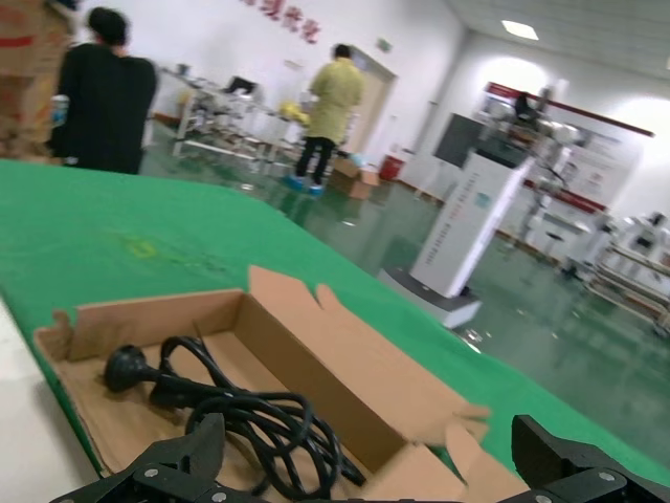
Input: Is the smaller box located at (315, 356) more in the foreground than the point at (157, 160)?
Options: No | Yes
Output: Yes
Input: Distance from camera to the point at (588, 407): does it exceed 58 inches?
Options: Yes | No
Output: Yes
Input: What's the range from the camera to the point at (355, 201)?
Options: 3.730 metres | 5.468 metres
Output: 5.468 metres
